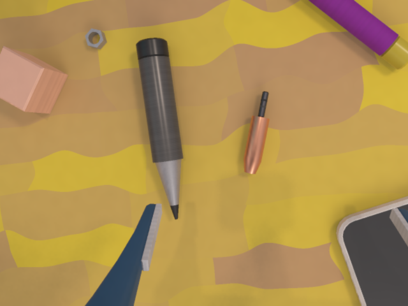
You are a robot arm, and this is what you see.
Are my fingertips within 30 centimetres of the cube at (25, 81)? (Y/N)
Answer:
Y.
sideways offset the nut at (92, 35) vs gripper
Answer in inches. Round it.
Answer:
The side-to-side move that centers the gripper on the nut at (92, 35) is 4 inches to the left.
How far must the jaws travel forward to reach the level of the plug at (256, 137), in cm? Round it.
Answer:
The remaining forward travel before the fingers are even with the plug at (256, 137) is 7 centimetres.
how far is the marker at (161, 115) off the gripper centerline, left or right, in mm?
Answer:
Centering the tool tip on the marker at (161, 115) calls for a sideways translation of 51 millimetres to the left.
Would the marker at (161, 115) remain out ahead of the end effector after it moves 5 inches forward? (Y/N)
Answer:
N.
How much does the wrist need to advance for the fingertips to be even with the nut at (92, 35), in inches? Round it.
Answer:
Measured along the approach axis, the fingertips are short of the nut at (92, 35) by 4 inches.
